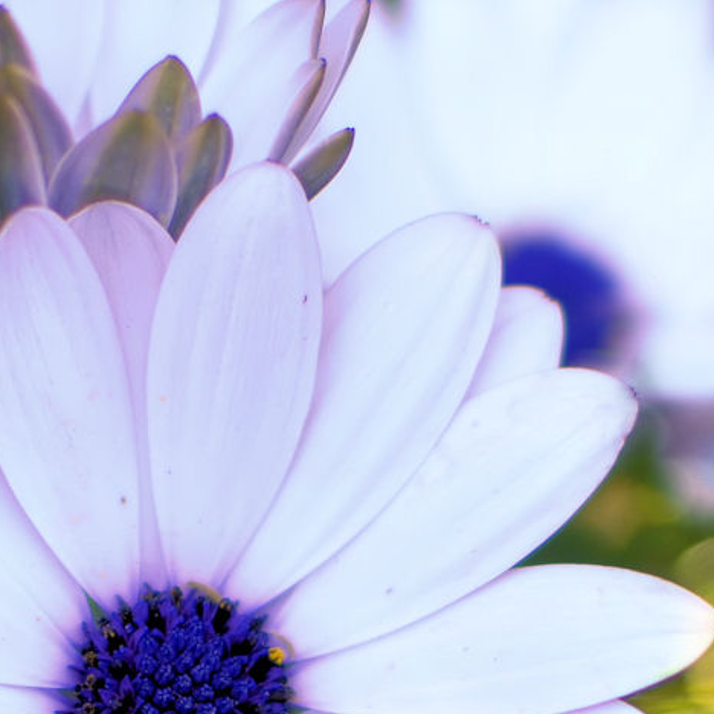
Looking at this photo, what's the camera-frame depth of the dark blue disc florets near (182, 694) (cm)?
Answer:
14.1 cm
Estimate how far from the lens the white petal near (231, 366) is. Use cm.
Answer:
12.8 cm
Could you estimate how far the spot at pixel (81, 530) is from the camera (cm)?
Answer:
13.4 cm
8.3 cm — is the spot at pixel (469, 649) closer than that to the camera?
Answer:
nope
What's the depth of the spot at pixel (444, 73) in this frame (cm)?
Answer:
20.7 cm
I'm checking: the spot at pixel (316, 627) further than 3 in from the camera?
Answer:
yep
